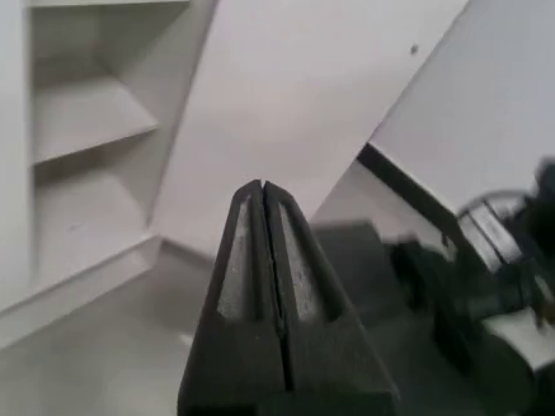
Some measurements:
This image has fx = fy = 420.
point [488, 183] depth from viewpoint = 107 cm
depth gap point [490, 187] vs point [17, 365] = 64 cm
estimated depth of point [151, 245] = 51 cm
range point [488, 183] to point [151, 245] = 88 cm
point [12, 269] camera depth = 32 cm
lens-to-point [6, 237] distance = 30 cm
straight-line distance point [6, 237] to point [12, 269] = 4 cm
